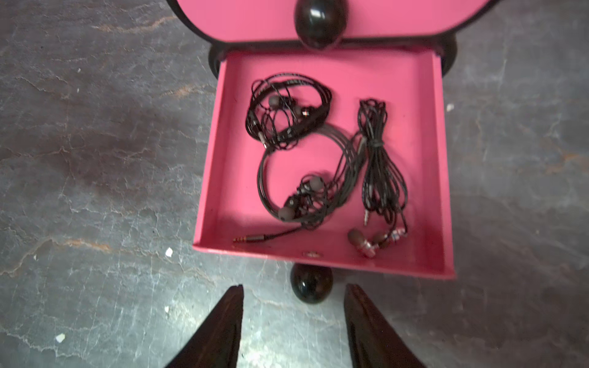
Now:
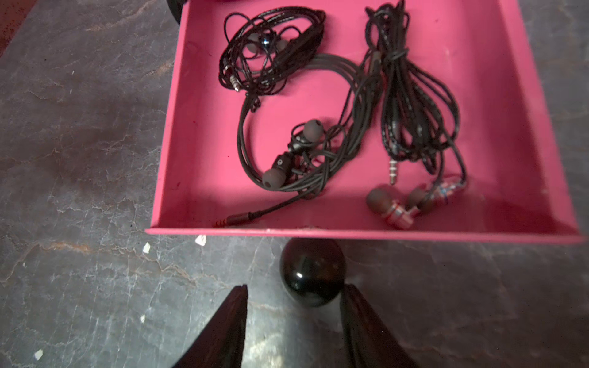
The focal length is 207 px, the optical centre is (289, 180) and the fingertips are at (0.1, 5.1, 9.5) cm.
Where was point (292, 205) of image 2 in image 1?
[296, 233]
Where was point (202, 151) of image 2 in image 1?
[227, 182]
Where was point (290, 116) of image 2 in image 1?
[298, 165]
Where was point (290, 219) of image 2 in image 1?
[295, 243]
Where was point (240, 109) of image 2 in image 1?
[262, 155]
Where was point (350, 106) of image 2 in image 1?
[342, 167]
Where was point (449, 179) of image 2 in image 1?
[399, 228]
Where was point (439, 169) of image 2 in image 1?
[393, 223]
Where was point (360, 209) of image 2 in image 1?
[343, 240]
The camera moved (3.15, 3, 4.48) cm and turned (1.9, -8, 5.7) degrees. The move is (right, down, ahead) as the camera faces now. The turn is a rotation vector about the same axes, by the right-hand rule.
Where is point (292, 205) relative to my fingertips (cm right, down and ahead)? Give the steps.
Same point in image 1: (296, 233)
Lens distortion: small
Corrected for the turn = (296, 233) rotated by (-1.9, 8, -5.7) degrees = (331, 239)
Parallax in x = 331 - 292 = 39 px
Pixels from centre = 331 - 289 = 42 px
Depth = (focal length · move right - pixels from centre · move ahead) / parallax = (207 · 3.15 - 42 · 4.48) / 39 = (652.05 - 188.16) / 39 = 463.89 / 39 = 11.9 cm
Right of the camera = (x - centre x) · depth / focal length = (292 - 289) · 11.9 / 207 = 0.2 cm
Down from the camera = (y - centre y) · depth / focal length = (205 - 180) · 11.9 / 207 = 1.4 cm
Offset = (right, down, depth) - fingertips = (0.2, 1.4, 11.9) - (0.1, 5.1, 9.5) = (0.1, -3.7, 2.4) cm
If I closed now, would that point be between the fingertips? no
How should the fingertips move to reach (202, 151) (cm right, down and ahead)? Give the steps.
Same point in image 1: (227, 182)
Lens distortion: small
Corrected for the turn = (227, 182) rotated by (-1.9, 8, -5.7) degrees = (258, 193)
Parallax in x = 258 - 202 = 56 px
Pixels from centre = 258 - 289 = -31 px
Depth = (focal length · move right - pixels from centre · move ahead) / parallax = (207 · 3.15 - (-31) · 4.48) / 56 = (652.05 - (-138.88)) / 56 = 790.93 / 56 = 14.1 cm
Right of the camera ≈ -5.9 cm
Down from the camera ≈ -1.8 cm
Offset = (right, down, depth) - fingertips = (-5.9, -1.8, 14.1) - (0.1, 5.1, 9.5) = (-6.0, -6.9, 4.6) cm
If I closed now, would that point be between the fingertips? no
